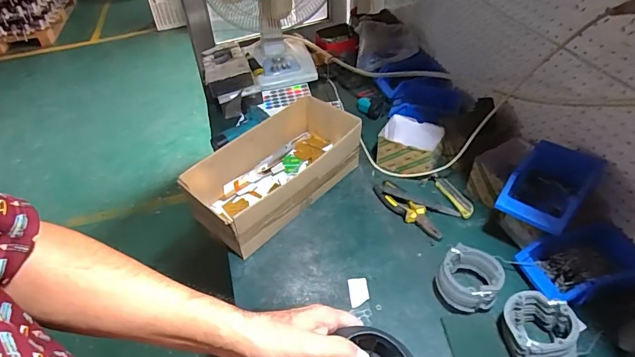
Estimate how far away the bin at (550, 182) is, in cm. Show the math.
Edge pixels: (571, 148), (523, 223)
True span ~ 16.9 cm
Span in the image = sqrt((571 - 523)**2 + (223 - 148)**2) = 89 px
Focal length ~ 400 px
Depth = focal length * true span / span in the image = 400 * 16.9 / 89 = 76.0 cm
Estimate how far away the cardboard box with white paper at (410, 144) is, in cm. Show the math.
Edge pixels: (377, 141), (438, 155)
True span ~ 16.4 cm
Span in the image = sqrt((438 - 377)**2 + (155 - 141)**2) = 63 px
Depth = focal length * true span / span in the image = 400 * 16.4 / 63 = 104.1 cm
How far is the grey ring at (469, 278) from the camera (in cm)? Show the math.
Edge pixels: (482, 250), (453, 311)
True span ~ 12.6 cm
Span in the image = sqrt((482 - 453)**2 + (311 - 250)**2) = 68 px
Depth = focal length * true span / span in the image = 400 * 12.6 / 68 = 74.1 cm
